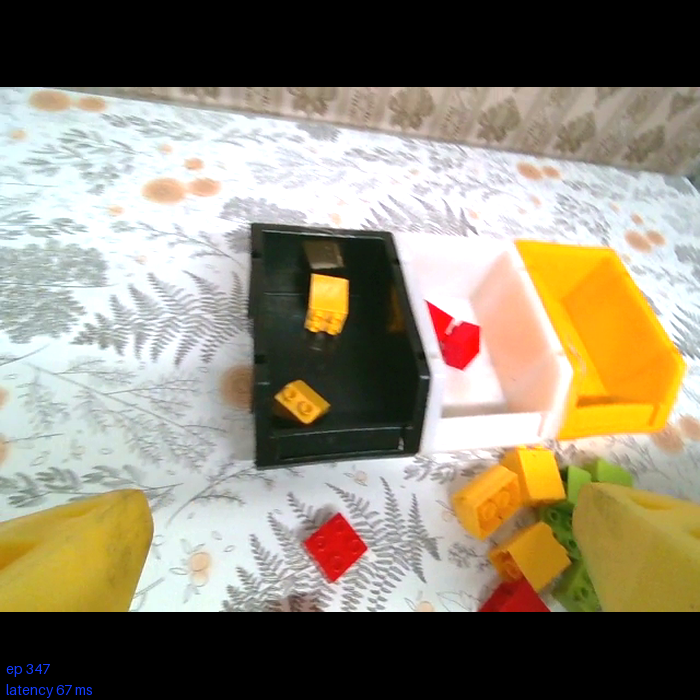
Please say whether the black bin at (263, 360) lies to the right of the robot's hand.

nope

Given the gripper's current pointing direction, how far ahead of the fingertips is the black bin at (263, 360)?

17.3 centimetres

